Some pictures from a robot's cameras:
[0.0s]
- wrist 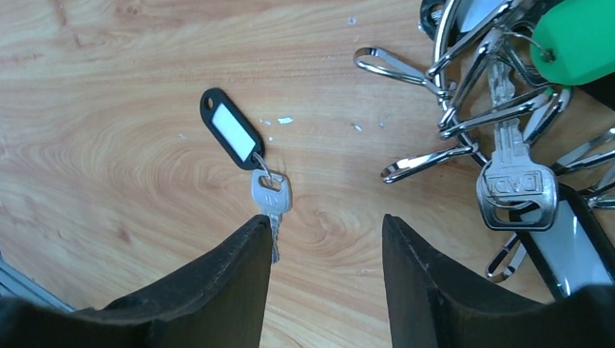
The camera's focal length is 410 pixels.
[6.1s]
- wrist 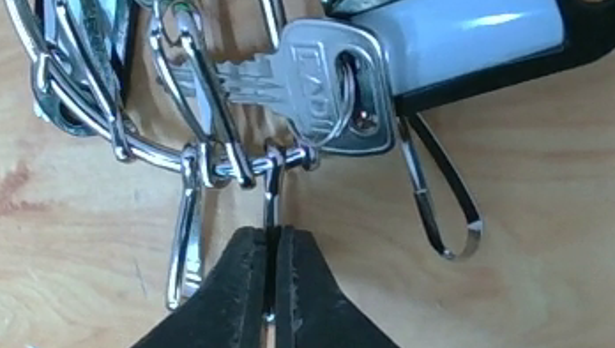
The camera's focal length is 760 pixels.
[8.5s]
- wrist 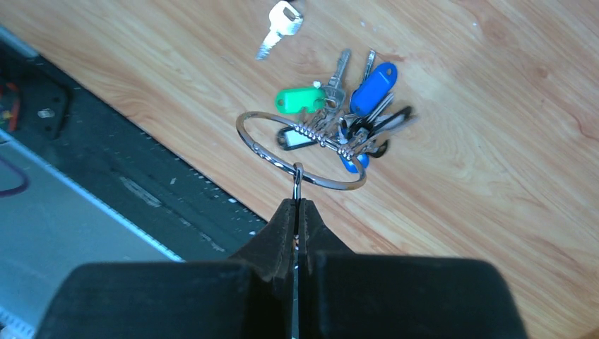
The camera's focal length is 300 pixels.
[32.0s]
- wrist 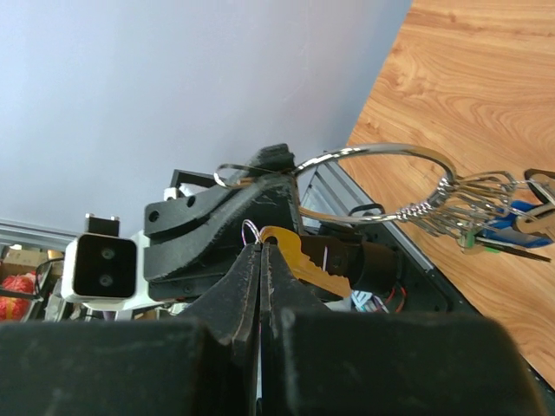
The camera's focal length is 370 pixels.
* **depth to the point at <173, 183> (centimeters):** 53
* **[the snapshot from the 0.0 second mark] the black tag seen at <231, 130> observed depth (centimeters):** 20
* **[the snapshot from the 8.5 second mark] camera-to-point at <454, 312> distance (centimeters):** 3
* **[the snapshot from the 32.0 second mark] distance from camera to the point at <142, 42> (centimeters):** 56
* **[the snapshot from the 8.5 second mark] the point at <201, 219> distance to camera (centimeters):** 35
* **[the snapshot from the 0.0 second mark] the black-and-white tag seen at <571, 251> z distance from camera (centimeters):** 11
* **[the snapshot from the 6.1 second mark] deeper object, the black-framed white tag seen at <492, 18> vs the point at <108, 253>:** point at <108, 253>
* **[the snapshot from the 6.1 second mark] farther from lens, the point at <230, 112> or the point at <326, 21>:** point at <230, 112>
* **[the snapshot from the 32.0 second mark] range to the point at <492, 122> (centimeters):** 40
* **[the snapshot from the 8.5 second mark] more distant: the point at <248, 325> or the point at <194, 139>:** point at <194, 139>
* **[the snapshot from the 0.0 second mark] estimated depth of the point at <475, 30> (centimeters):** 11
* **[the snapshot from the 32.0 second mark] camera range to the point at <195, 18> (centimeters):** 56
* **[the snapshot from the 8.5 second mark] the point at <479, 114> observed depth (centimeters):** 25
